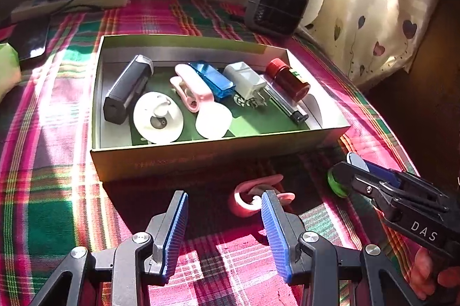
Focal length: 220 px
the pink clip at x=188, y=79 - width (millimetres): 26
